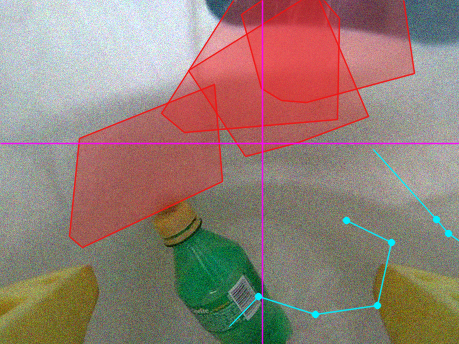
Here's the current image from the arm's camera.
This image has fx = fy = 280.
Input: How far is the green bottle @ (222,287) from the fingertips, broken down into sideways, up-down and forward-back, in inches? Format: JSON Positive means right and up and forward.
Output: {"right_in": -0.3, "up_in": -3.4, "forward_in": 3.0}
